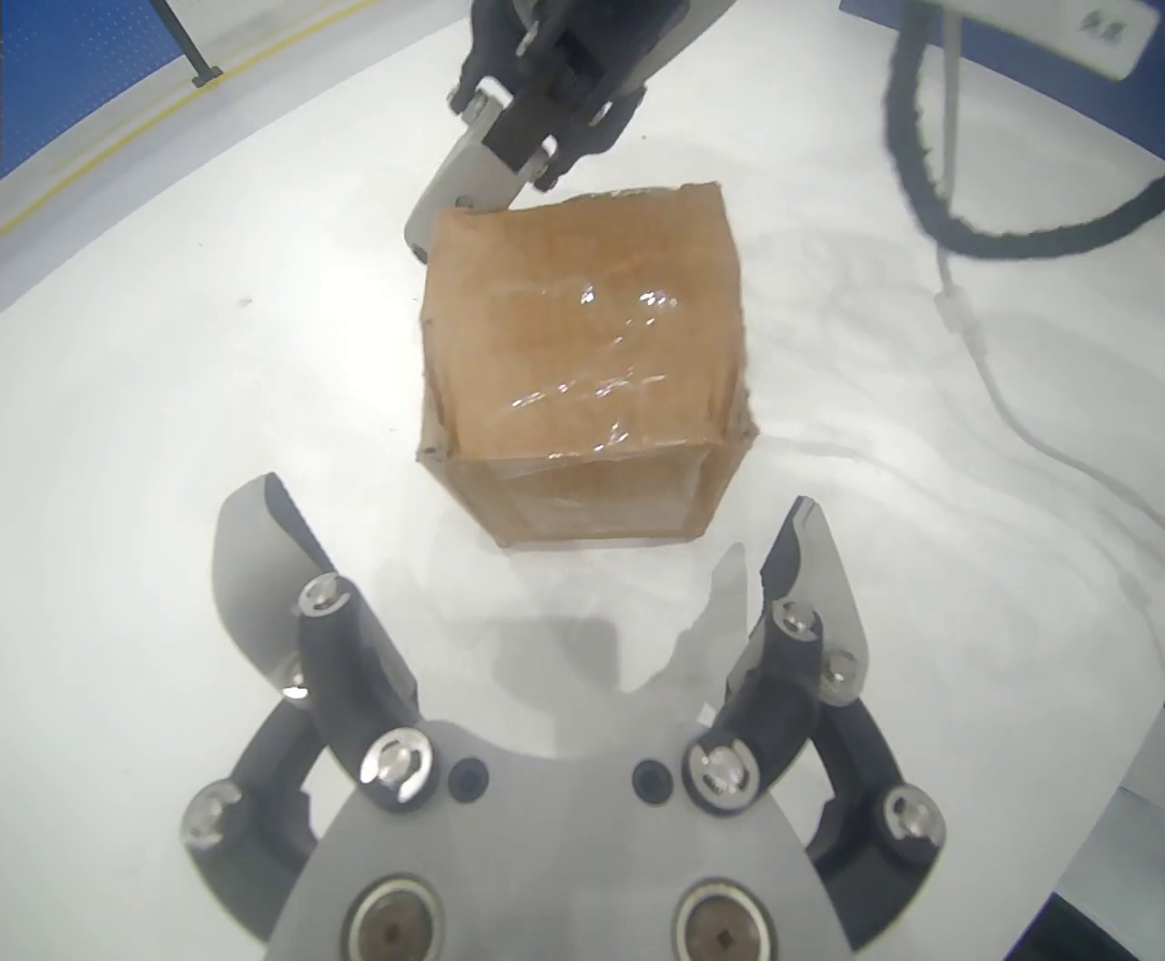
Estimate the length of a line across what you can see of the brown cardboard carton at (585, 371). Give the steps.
Physical size ≈ 7.4 cm
Endpoints: (425, 387), (744, 356)
Size in the image = √((744 - 425)² + (387 - 356)²) = 321 px
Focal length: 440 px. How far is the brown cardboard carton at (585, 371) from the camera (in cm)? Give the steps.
Depth = focal length · physical size / size in the image = 440 · 7.4 / 321 = 10.1 cm
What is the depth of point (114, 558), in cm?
18.8
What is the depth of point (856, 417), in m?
0.17
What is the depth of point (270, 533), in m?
0.09
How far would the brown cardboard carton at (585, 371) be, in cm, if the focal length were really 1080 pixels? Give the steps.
Depth = focal length · physical size / size in the image = 1080 · 7.4 / 321 = 24.9 cm
